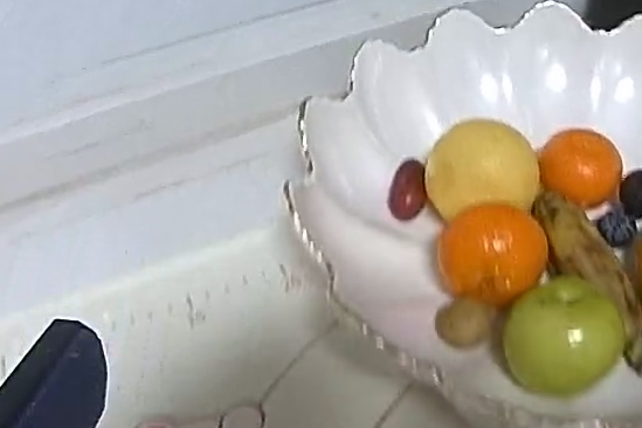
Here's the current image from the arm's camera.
Prompt: Sliding the banana straight sideways out of the frame, which way is the shorter trip, left or right?
Response: Right.

Prompt: Suppose a robot drags the green apple a little to the left. Relative to the image, is that toward the centre or away from the centre?
Response: Toward the centre.

Prompt: The green apple sits toward which compass direction, east or west, if this photo was taken with the camera level and looking north?
Response: East.

